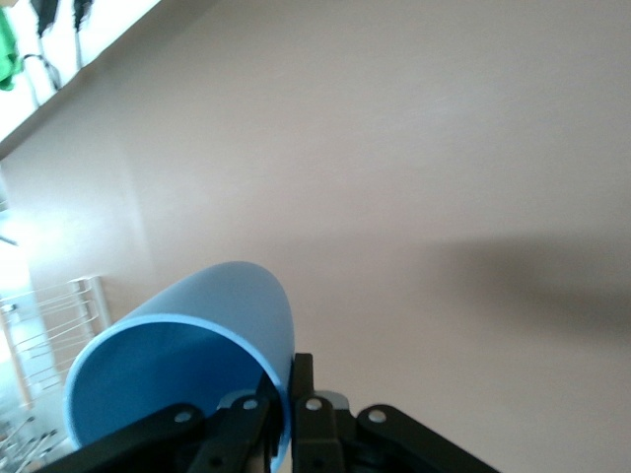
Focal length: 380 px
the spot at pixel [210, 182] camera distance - 21.3 inches.
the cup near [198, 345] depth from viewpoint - 8.2 inches.
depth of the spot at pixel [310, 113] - 16.3 inches.
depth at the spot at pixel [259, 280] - 7.2 inches.
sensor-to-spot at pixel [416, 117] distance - 13.7 inches.
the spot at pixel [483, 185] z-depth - 12.8 inches.
